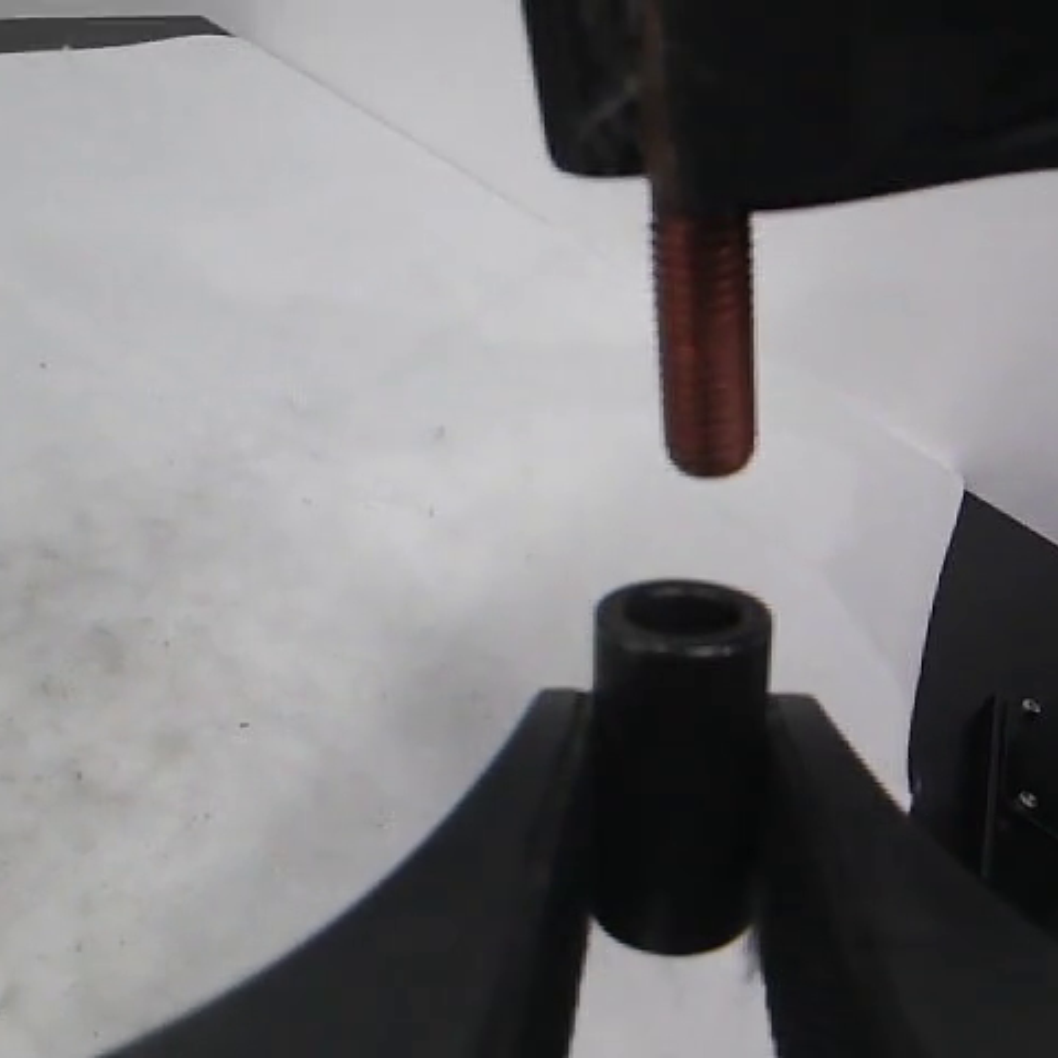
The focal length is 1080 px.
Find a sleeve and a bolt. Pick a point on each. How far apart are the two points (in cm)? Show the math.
Sleeve: pixel (682, 750), depth: about 10.4 cm
Bolt: pixel (708, 329), depth: about 9.3 cm
Gap across the image: about 3.9 cm
Depth gap = 10.4 - 9.3 = 1.1 cm
Distance = sqrt(gap across the image^2 + depth gap^2) = sqrt(3.9^2 + 1.1^2) = 4.1 cm
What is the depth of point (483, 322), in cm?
60.6
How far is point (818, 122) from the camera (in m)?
0.083
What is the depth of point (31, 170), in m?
0.523
